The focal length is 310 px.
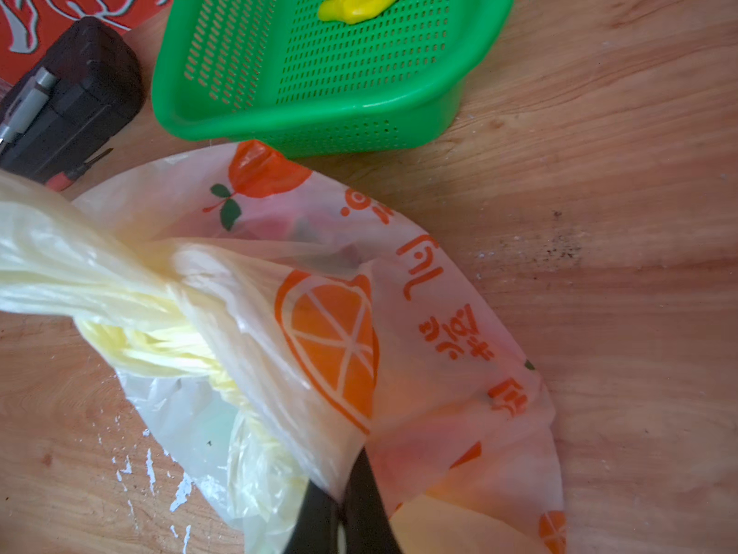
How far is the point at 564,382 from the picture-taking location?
0.196m

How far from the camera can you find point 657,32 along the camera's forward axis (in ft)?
0.719

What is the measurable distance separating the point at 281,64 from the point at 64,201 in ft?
1.021

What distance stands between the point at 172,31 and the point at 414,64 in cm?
20.6

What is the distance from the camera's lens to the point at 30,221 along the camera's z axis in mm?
73

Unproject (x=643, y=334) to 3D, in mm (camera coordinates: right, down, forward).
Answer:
(153, 30, 189)

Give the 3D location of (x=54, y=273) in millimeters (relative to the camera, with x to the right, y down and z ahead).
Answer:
(-85, -1, 77)

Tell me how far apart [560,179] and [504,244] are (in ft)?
0.176

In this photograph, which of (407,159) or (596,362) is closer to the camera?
(596,362)

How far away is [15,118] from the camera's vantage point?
35.3cm

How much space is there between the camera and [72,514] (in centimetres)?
29.7

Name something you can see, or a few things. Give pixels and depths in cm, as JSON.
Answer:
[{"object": "knot", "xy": [168, 283], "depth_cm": 8.3}]

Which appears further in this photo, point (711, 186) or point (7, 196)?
point (711, 186)

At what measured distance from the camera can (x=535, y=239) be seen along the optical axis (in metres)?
0.216

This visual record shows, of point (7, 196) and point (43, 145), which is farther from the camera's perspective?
point (43, 145)

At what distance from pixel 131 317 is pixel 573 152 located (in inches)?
10.34

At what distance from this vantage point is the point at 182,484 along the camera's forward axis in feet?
0.861

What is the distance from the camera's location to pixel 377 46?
286mm
